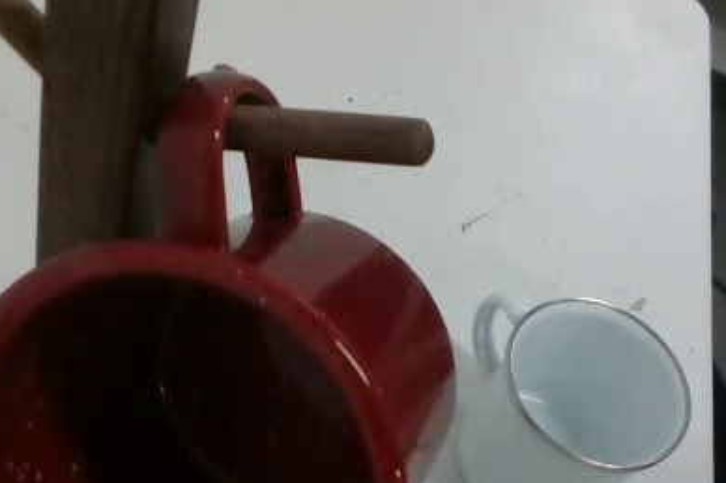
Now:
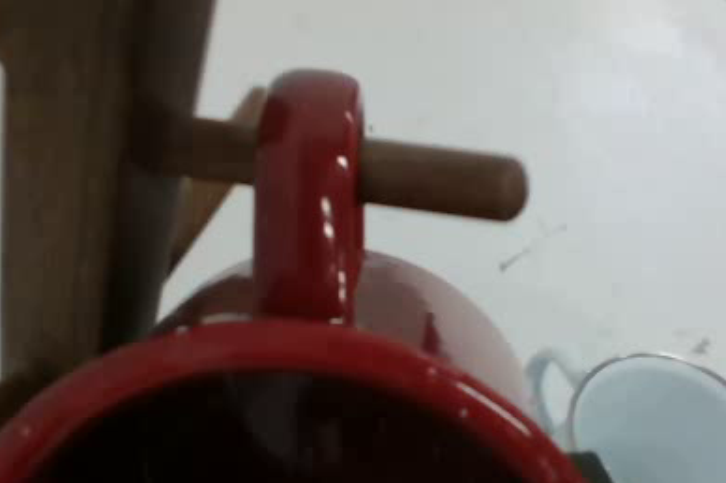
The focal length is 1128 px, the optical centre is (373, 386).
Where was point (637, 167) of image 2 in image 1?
[591, 144]
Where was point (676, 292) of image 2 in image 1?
[618, 256]
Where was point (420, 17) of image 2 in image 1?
[401, 1]
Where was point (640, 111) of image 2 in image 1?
[597, 94]
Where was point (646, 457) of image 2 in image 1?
[577, 393]
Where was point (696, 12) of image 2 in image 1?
[656, 6]
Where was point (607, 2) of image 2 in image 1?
out of view
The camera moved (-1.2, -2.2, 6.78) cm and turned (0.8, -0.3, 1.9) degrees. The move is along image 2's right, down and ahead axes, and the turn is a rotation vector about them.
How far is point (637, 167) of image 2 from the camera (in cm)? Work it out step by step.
Match in image 1: (591, 144)
Lens distortion: small
With the camera's turn undone = (591, 144) rotated by (-0.8, 0.3, -1.9) degrees = (589, 153)
Shift in x = 589 − 637 = -48 px
Pixels from centre = 589 − 373 = 216 px
Depth = (focal length × move right − pixels from centre × move ahead) / shift = (1128 × (-1.2) − 216 × 6.78) / (-48) = (-1353.6 − 1464.48) / (-48) = -2818.08 / (-48) = 58.7 cm
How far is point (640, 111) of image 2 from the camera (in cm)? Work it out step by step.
Match in image 1: (597, 94)
Lens distortion: small
With the camera's turn undone = (597, 94) rotated by (-0.8, 0.3, -1.9) degrees = (593, 103)
Shift in x = 593 − 640 = -47 px
Pixels from centre = 593 − 373 = 220 px
Depth = (focal length × move right − pixels from centre × move ahead) / shift = (1128 × (-1.2) − 220 × 6.78) / (-47) = (-1353.6 − 1491.6) / (-47) = -2845.2 / (-47) = 60.5 cm
